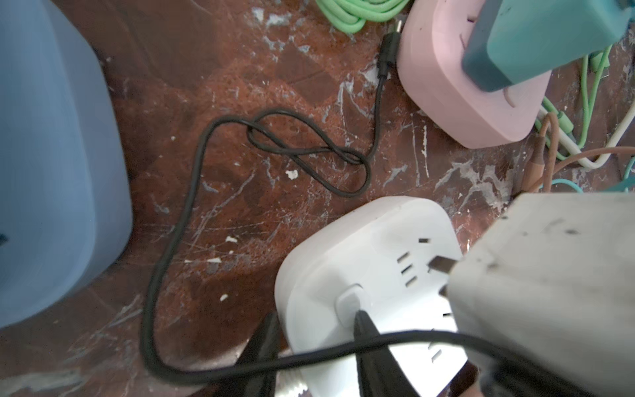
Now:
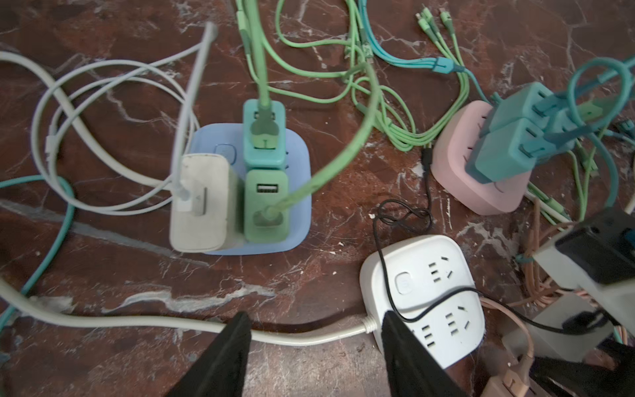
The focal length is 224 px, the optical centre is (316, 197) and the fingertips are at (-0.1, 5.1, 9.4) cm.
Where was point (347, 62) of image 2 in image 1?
out of view
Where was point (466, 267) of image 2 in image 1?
[454, 238]
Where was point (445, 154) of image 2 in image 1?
[428, 35]
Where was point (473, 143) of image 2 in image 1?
[478, 8]
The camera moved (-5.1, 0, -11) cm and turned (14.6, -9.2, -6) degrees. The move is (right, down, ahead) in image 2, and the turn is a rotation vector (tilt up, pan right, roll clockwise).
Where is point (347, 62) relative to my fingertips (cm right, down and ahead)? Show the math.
In image 1: out of view, so can't triangulate
Depth ~ 25.1 cm
Right of the camera ~ 3.6 cm
Down from the camera ~ -14.2 cm
From the fingertips = (right, down, depth) - fingertips = (3.6, -14.2, 25.1) - (-0.1, 5.1, 9.4) = (3.7, -19.3, 15.7) cm
Between the fingers? no
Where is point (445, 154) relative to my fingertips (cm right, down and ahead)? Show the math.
In image 1: (428, 35)
Lens distortion: small
With the camera's turn undone = (428, 35) rotated by (-14.6, 9.2, 6) degrees = (471, 112)
Disparity in y = 112 - 154 = -42 px
Pixels from centre = 112 - 197 = -85 px
Depth = (focal length * move down - pixels from centre * move ahead) / disparity = (224 * 0 - (-85) * (-11)) / (-42) = (0 - 935) / (-42) = -935 / (-42) = 22.3 cm
Right of the camera ~ 13.0 cm
Down from the camera ~ -4.1 cm
From the fingertips = (right, down, depth) - fingertips = (13.0, -4.1, 22.3) - (-0.1, 5.1, 9.4) = (13.1, -9.2, 12.9) cm
Between the fingers? no
